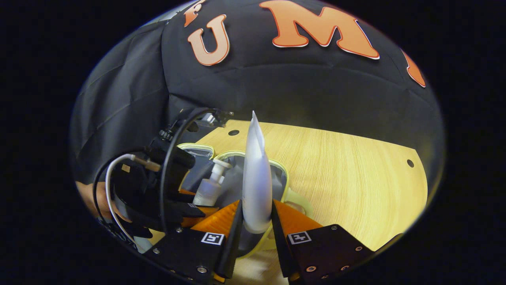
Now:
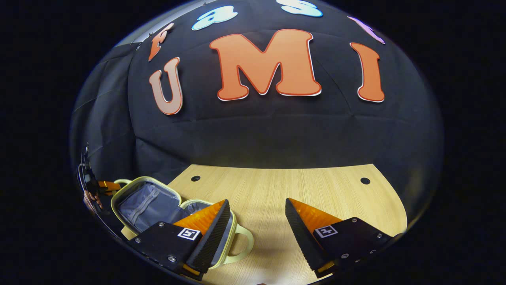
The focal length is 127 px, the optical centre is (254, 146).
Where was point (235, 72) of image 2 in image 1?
[292, 25]
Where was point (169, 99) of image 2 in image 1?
[212, 50]
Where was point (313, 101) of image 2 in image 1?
[372, 65]
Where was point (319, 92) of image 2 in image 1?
[378, 57]
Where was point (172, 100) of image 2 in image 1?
[216, 50]
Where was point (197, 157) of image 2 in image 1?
[238, 109]
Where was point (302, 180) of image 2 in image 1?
[353, 148]
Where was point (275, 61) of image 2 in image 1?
[332, 24]
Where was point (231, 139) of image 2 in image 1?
[284, 90]
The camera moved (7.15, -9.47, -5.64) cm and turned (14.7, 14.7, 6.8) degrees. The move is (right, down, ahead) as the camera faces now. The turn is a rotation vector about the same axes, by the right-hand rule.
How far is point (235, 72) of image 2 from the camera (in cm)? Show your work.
In image 1: (292, 25)
Lens distortion: too large to triangulate
Estimated depth ≈ 37.5 cm
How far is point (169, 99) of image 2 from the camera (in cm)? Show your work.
In image 1: (212, 50)
Lens distortion: too large to triangulate
Estimated depth ≈ 47.5 cm
